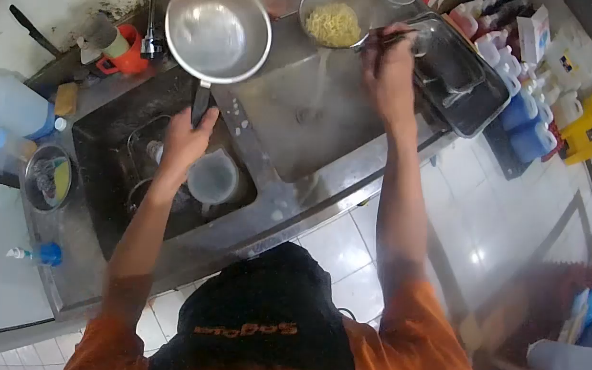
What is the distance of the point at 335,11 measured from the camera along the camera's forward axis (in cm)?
50.1

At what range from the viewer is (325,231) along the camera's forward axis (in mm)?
1432

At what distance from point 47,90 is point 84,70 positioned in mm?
156

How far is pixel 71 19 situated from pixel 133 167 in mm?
614

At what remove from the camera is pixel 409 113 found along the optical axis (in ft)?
1.229

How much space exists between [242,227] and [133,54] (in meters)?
0.557

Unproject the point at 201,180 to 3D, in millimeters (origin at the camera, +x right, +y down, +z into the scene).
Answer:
(-253, -9, 770)

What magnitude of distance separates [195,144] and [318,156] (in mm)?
354

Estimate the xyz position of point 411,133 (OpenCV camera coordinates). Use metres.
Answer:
(0.163, -0.066, 0.386)

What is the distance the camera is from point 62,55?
1.992 ft

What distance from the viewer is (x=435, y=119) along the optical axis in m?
0.717

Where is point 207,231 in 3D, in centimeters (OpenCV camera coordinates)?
(-20.7, 11.3, 67.3)

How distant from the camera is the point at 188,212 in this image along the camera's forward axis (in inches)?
37.67

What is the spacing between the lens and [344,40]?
505mm

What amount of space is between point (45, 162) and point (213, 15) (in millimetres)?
653

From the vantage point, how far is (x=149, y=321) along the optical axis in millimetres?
1454

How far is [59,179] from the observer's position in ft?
2.087
